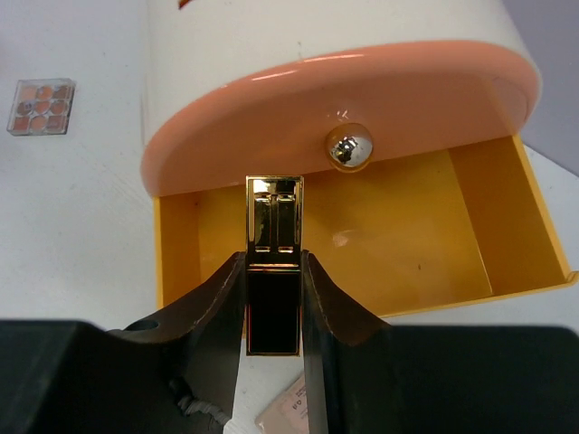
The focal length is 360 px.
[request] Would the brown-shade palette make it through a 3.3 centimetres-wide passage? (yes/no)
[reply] No.
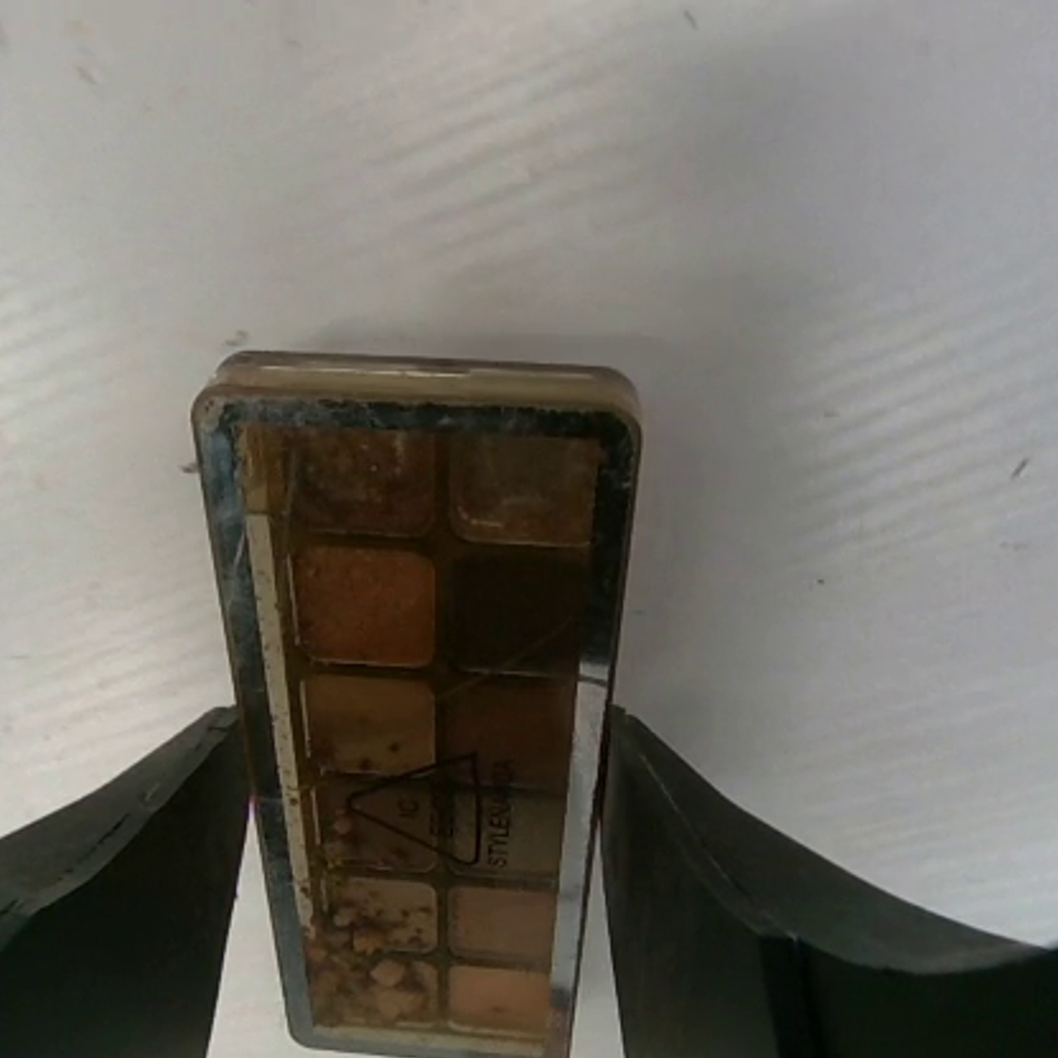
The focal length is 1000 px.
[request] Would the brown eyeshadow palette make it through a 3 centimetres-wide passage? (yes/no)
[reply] No.
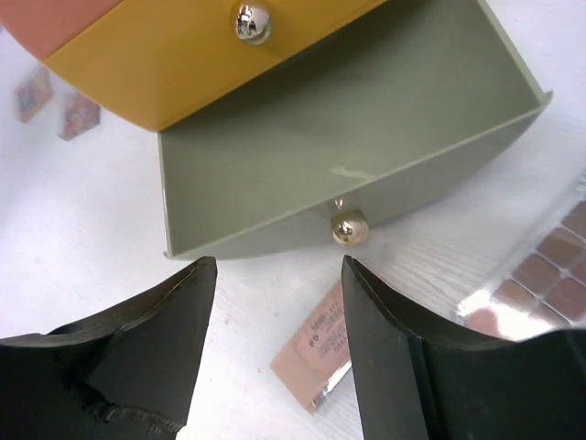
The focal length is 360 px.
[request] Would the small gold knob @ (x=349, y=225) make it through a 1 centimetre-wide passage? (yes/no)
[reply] No.
